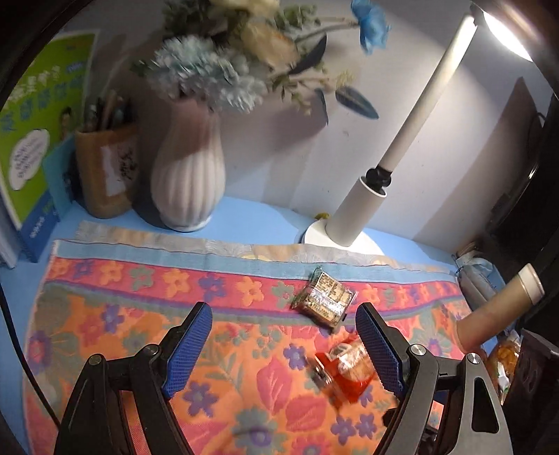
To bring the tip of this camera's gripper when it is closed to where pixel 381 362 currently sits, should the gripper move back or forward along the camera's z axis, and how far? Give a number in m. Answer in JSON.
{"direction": "back", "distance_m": 0.055}

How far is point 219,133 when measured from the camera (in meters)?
0.200

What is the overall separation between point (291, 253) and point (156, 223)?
0.182 m

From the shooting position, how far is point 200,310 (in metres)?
0.099

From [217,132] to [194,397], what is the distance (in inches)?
9.81

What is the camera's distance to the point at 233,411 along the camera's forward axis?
0.136 m

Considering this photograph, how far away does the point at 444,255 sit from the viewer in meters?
0.496

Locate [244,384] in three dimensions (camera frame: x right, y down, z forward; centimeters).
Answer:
(-3.1, 11.7, 15.5)

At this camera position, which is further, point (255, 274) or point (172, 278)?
point (255, 274)

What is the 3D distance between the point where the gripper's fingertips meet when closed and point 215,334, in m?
0.087

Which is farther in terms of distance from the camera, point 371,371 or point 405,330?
point 405,330

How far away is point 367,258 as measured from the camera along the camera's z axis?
0.998ft

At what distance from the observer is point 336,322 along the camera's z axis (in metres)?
0.212

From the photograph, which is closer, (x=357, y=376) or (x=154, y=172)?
(x=357, y=376)

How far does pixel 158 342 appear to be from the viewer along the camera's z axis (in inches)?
5.95

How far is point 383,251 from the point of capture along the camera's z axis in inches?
14.82

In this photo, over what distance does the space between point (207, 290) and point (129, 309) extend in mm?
81

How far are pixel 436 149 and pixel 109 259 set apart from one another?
507 millimetres

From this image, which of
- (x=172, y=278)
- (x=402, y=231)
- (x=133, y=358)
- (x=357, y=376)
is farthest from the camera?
(x=402, y=231)

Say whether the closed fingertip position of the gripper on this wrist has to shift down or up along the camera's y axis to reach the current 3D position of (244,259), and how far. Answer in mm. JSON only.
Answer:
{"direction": "up", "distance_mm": 21}

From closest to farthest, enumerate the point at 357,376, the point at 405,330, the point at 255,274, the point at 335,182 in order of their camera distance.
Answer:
the point at 357,376 < the point at 255,274 < the point at 405,330 < the point at 335,182

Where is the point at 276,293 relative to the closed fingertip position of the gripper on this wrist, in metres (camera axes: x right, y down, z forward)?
(-0.005, 0.014, 0.093)

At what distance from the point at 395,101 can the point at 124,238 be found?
403 millimetres

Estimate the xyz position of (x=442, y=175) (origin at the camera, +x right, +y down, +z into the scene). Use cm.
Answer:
(32.1, -14.2, 32.1)

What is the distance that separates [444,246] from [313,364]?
21.74 inches

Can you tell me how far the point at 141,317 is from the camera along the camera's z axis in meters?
0.157

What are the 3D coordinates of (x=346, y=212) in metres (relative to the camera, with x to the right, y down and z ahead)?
(0.090, -0.048, 0.286)
